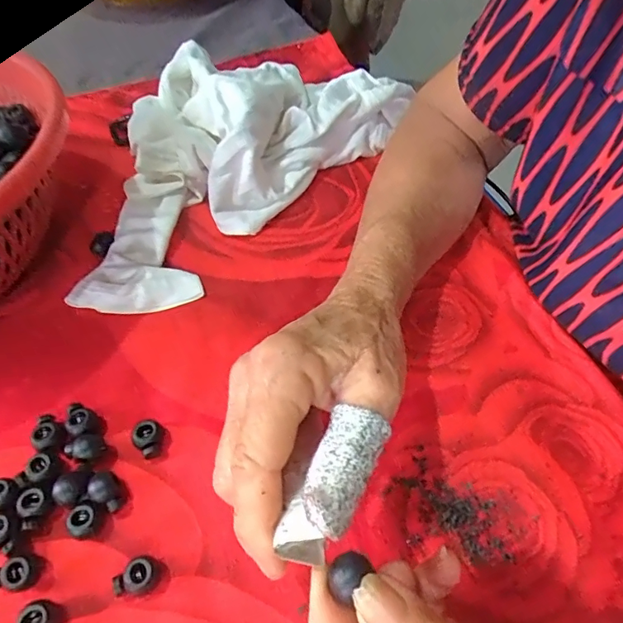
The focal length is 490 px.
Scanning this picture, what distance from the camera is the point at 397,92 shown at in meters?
0.403

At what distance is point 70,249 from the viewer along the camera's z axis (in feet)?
1.125

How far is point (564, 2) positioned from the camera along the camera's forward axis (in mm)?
223

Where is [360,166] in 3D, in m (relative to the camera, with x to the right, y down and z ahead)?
(0.040, -0.117, 0.391)

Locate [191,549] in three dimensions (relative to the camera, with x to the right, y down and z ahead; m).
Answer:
(-0.055, 0.109, 0.222)

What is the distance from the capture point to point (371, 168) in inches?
15.60

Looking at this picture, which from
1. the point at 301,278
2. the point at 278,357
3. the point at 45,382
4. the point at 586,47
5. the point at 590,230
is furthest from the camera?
the point at 301,278

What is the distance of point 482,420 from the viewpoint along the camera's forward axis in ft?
0.831

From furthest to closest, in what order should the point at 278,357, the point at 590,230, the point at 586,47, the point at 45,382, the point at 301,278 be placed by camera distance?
the point at 301,278 > the point at 45,382 > the point at 590,230 > the point at 586,47 > the point at 278,357

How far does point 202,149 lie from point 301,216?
0.279 ft

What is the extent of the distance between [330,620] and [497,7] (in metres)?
0.295

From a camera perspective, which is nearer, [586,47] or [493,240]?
[586,47]

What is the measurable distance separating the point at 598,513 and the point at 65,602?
24.3 cm

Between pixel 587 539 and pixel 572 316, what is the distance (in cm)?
11.1

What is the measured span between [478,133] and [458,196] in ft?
0.137

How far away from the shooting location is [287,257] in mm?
328

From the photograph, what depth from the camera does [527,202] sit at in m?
0.297

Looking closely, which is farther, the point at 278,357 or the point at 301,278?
the point at 301,278

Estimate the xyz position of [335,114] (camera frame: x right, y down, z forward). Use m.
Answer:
(0.018, -0.149, 0.367)

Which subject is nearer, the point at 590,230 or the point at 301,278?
the point at 590,230

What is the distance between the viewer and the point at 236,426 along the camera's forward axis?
0.639 ft

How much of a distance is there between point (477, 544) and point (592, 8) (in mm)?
241

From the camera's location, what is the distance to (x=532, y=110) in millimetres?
270
